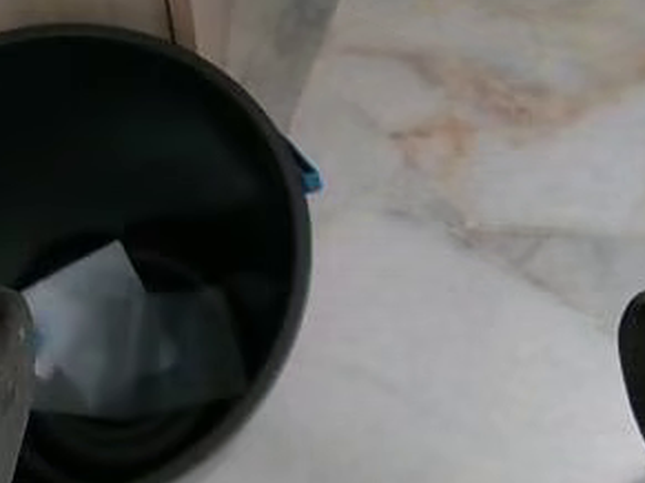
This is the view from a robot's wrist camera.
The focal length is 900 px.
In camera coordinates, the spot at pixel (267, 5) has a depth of 85.9 centimetres.
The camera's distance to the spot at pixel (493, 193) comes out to 81.9 centimetres.
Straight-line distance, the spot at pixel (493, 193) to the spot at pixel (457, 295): 9.9 centimetres.
